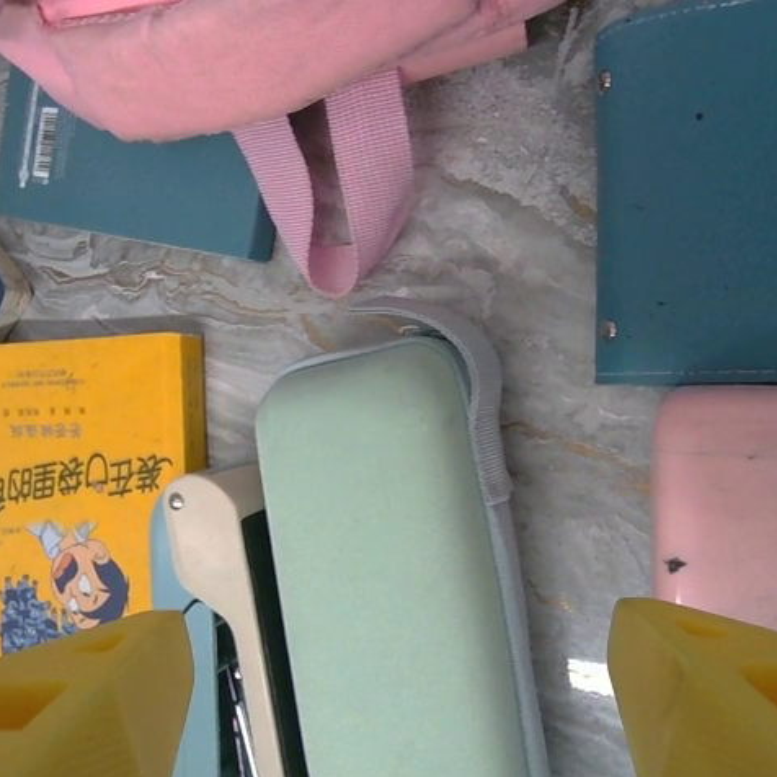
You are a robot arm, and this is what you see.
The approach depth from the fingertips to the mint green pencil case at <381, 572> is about 2.8 inches.
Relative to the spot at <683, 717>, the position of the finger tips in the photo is higher.
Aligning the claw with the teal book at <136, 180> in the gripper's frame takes 4.1 inches left and 1.6 inches up.
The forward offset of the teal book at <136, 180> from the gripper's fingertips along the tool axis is 7.9 inches.
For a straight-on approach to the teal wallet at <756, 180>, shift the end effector 3.8 inches right and 2.0 inches up.
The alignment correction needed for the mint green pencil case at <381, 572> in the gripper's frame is 0.1 inches left and 2.0 inches down.
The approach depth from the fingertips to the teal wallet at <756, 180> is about 4.2 inches.
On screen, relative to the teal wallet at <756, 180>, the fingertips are lower.
